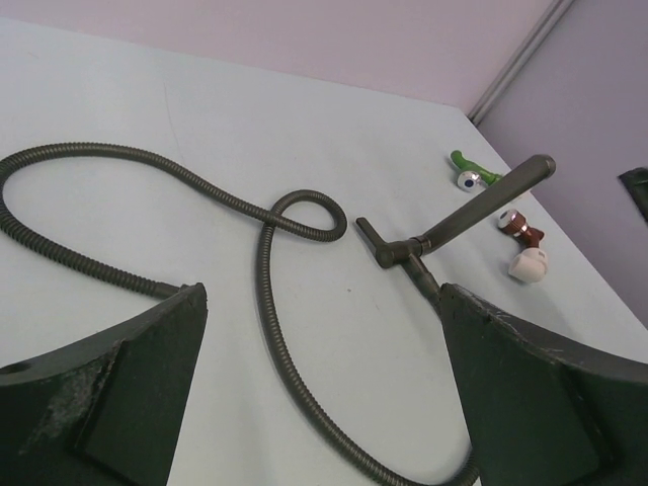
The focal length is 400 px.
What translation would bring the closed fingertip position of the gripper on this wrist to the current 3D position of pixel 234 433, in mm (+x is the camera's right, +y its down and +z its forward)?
(-69, 125, 150)

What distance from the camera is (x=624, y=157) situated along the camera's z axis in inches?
28.13

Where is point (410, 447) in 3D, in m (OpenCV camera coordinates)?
(0.074, 0.179, 0.349)

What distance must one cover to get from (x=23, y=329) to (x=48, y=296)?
3.1 cm

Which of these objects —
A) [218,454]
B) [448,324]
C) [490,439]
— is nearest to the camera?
[490,439]

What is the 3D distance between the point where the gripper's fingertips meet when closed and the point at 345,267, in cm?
31.0

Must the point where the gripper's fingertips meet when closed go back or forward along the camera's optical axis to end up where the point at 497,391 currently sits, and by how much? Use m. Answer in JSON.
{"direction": "back", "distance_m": 0.052}

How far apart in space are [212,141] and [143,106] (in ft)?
0.308

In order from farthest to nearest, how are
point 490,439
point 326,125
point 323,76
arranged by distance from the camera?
point 323,76
point 326,125
point 490,439

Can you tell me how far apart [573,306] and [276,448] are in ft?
1.663

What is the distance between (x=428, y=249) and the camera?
0.507 metres

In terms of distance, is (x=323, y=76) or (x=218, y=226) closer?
(x=218, y=226)

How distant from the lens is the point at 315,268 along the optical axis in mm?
438

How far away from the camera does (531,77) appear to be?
0.859 m

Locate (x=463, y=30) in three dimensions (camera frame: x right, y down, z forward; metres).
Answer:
(0.264, -0.419, 0.763)

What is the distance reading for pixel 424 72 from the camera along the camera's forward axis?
815 millimetres

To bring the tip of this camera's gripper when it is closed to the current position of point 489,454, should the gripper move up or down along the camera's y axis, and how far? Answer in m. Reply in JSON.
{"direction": "down", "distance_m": 0.037}

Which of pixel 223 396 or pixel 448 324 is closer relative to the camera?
pixel 448 324

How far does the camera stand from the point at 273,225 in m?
0.438

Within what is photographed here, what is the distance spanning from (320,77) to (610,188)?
58.3cm

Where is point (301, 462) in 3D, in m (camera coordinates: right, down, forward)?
(-0.020, 0.168, 0.305)

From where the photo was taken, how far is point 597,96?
749 millimetres

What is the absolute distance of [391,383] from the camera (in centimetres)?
38.4

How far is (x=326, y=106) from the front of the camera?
0.684 meters

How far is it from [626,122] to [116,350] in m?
0.894

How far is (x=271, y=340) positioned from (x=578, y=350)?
0.973 feet
